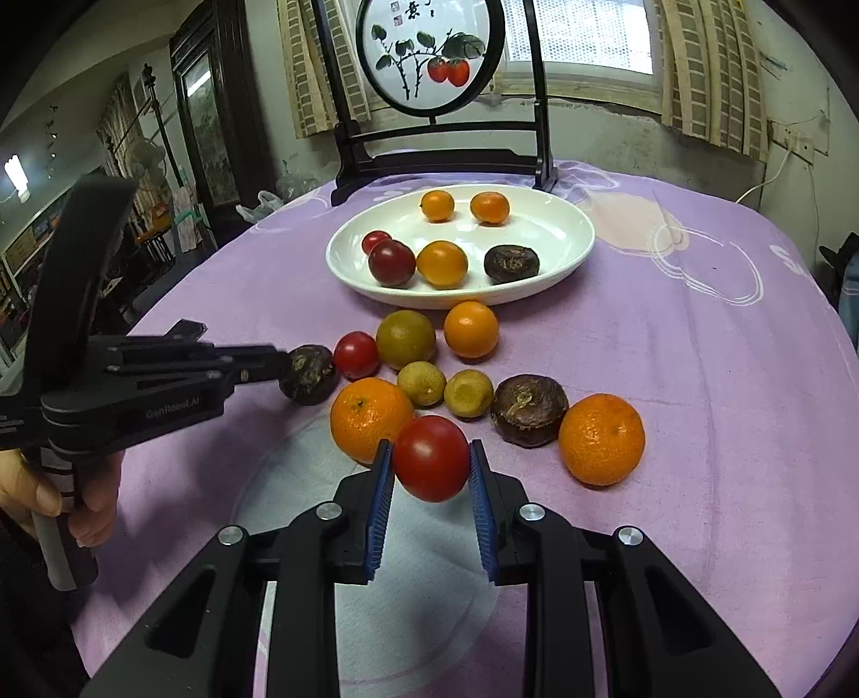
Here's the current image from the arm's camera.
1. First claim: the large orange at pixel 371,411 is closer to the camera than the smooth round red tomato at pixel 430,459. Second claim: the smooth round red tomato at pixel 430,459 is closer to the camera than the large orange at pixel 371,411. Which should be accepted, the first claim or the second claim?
the second claim
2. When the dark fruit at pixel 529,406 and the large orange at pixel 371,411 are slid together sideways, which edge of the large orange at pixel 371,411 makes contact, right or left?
right
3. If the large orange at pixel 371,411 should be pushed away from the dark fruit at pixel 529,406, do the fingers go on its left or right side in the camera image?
right
